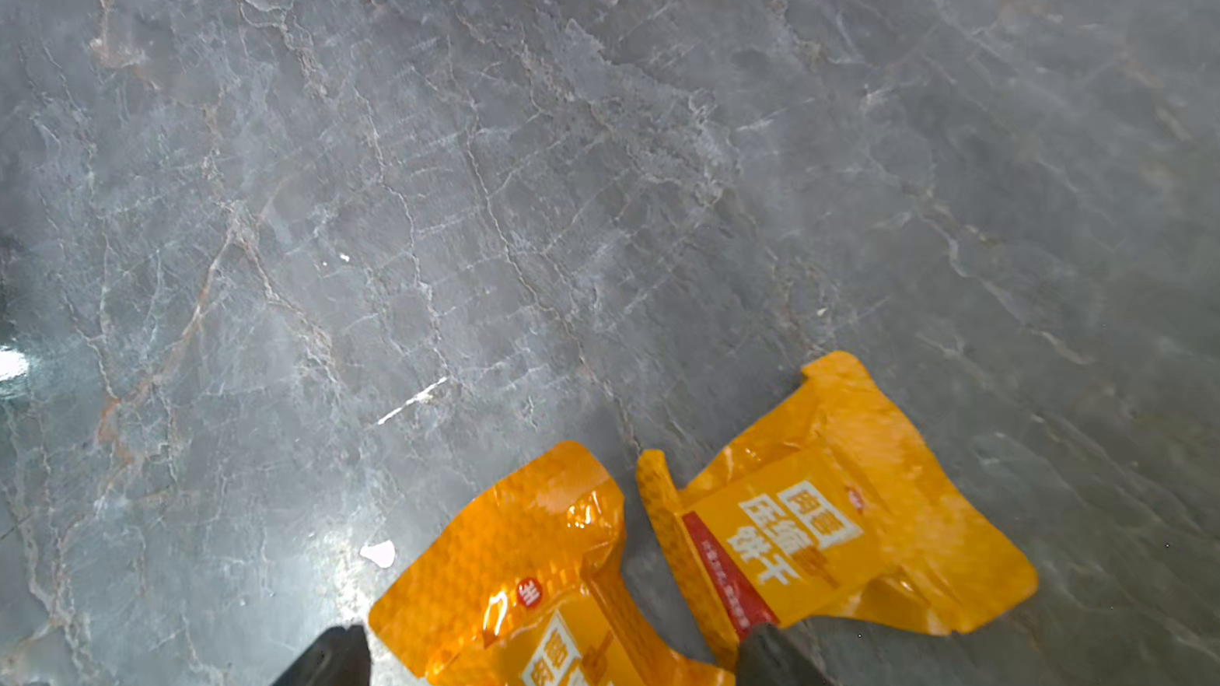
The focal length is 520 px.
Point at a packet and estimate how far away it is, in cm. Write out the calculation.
Pixel: (827, 521)
Endpoints: (690, 606), (941, 470)
Apparent size = √((941 − 690)² + (606 − 470)²) = 285 px
Real size ≈ 7.6 cm
Depth = focal length × real size ÷ apparent size = 520 × 7.6 ÷ 285 = 13.9 cm
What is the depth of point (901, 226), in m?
0.167
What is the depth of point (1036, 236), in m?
0.160
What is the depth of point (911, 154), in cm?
17.4
